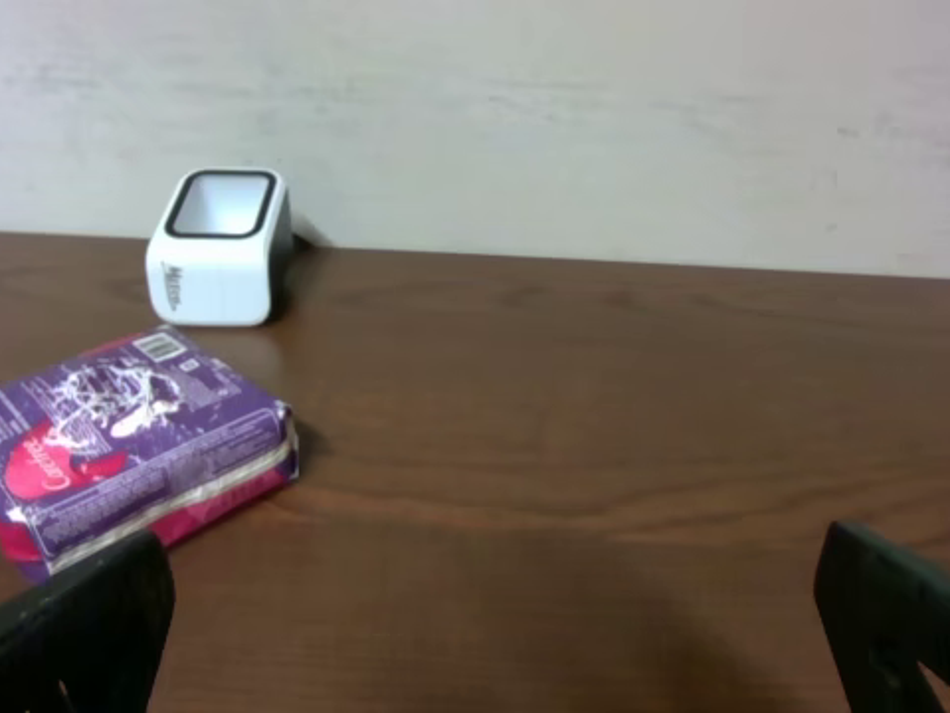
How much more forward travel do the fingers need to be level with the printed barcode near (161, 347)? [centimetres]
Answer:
24.7 centimeters
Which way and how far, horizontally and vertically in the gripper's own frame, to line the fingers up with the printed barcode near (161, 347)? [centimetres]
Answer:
17.8 centimeters left, 7.1 centimeters down
